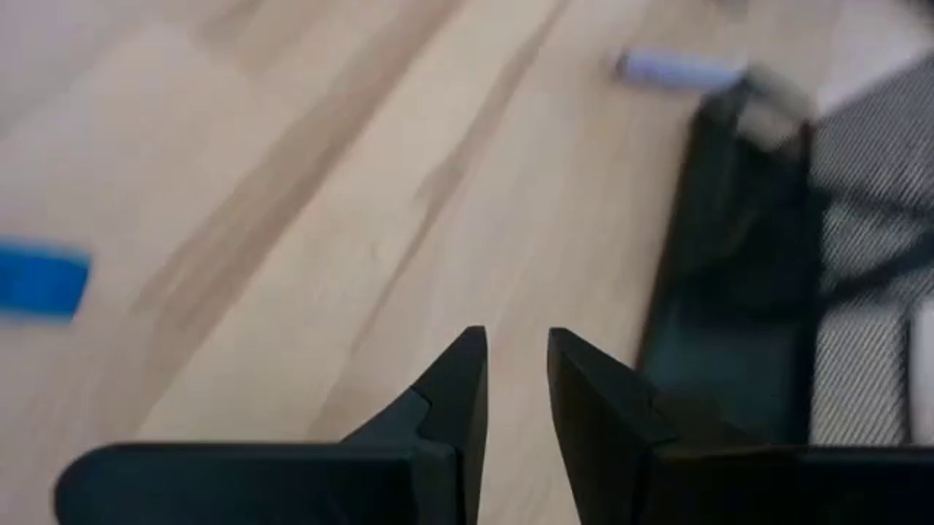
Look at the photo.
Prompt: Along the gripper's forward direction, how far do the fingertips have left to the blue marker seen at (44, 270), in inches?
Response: The forward distance from the fingertips along the tool axis to the blue marker seen at (44, 270) is 2.1 in.

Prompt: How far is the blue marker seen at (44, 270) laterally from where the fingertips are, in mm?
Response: The arm's lateral step to align the jaws with the blue marker seen at (44, 270) is 158 mm left.

